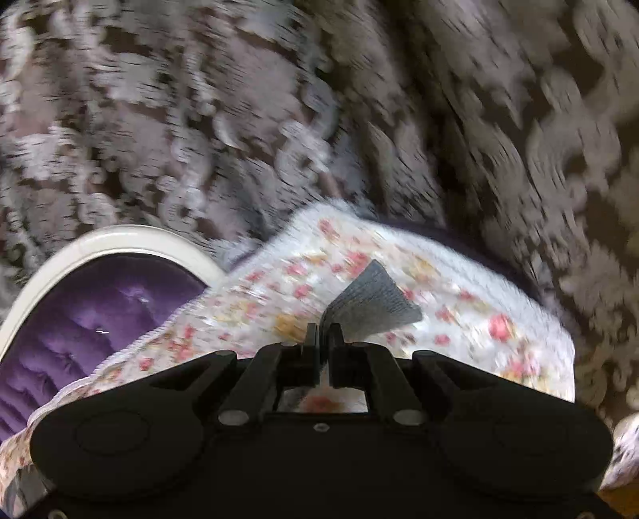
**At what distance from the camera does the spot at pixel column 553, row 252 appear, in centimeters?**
20.4

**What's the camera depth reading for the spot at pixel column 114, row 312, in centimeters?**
40.5

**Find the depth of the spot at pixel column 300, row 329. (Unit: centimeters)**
29.9

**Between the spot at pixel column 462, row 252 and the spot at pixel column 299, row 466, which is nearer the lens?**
spot at pixel column 299, row 466

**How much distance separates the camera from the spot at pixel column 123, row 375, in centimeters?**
33.8

